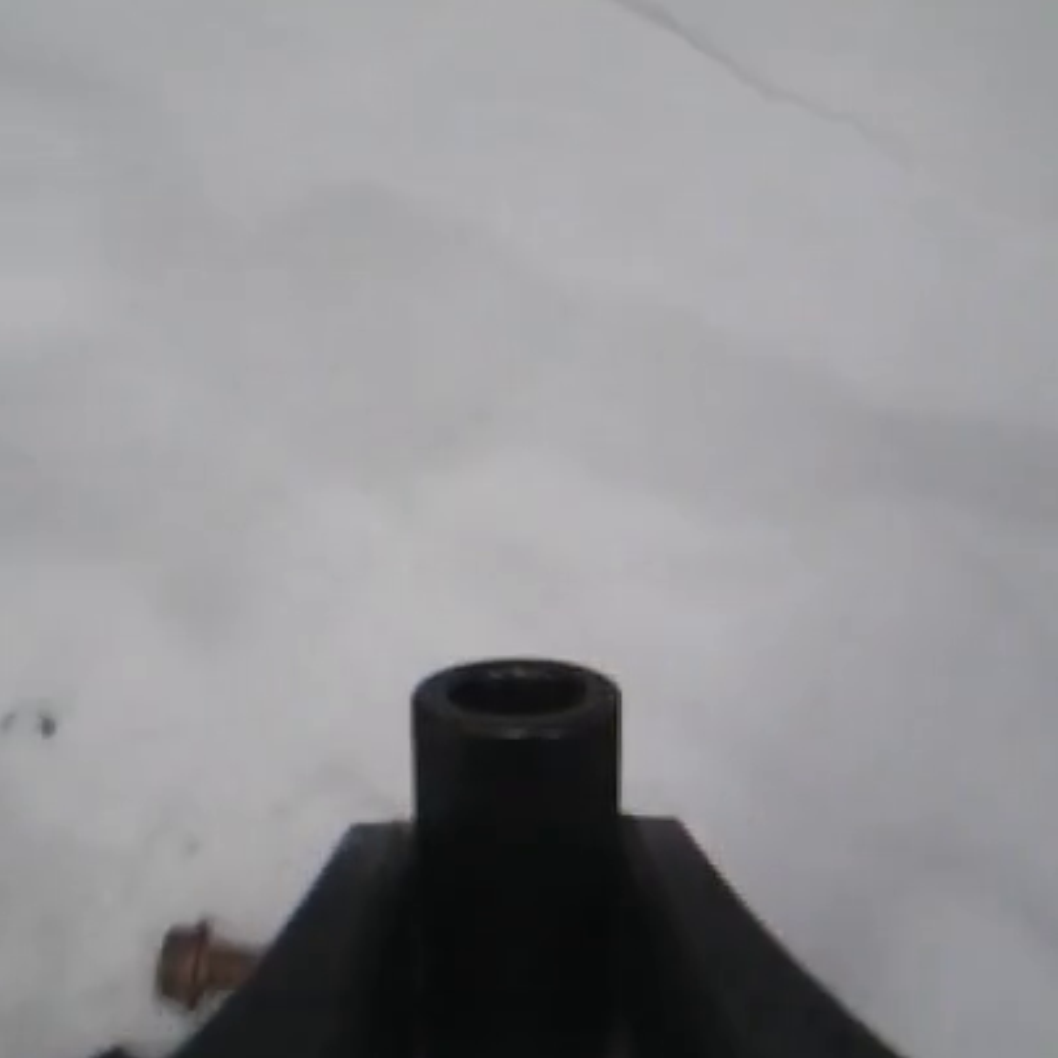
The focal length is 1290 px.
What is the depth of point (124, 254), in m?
0.386
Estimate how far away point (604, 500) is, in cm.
39.1
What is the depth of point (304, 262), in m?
0.404
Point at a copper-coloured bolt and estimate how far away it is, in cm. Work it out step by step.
Pixel: (202, 965)
Opposite edges: (176, 1003), (220, 935)
Size in the image = √((220 - 176)² + (1003 - 935)²) = 81 px
Actual size ≈ 1.7 cm
Distance from the camera = focal length · actual size / size in the image = 1290 · 1.7 / 81 = 27.1 cm
